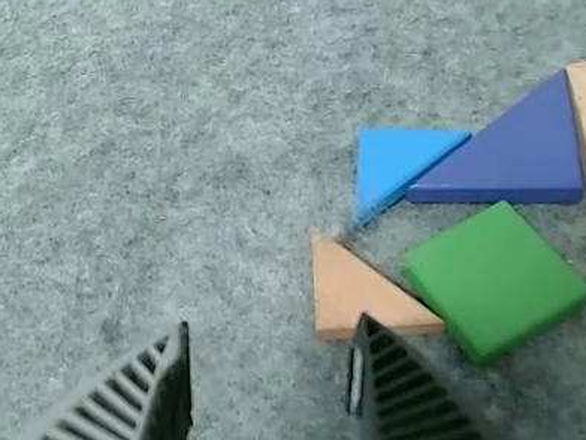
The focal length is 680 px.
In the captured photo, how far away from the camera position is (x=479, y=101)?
0.216 m

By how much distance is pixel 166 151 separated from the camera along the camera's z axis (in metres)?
0.204

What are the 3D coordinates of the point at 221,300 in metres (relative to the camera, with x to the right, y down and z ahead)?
(-0.019, 0.021, 0.180)

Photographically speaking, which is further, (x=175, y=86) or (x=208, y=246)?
(x=175, y=86)

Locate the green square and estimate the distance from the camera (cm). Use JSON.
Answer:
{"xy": [495, 282], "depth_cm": 17.4}

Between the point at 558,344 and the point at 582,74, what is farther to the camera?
the point at 582,74

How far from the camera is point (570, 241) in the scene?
0.625 feet

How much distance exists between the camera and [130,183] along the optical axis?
19.8 centimetres

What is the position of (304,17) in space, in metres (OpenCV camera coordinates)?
(0.004, -0.070, 0.235)

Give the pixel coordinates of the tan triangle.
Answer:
(358, 301)

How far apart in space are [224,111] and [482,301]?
9.6cm

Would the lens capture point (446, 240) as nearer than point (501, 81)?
Yes

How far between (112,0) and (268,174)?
94 millimetres

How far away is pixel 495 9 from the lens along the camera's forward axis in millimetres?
234

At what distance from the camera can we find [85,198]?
0.639 ft

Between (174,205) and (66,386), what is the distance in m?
0.058

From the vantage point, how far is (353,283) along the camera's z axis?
0.180m

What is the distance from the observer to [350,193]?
0.648 ft

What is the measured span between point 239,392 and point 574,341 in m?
0.084
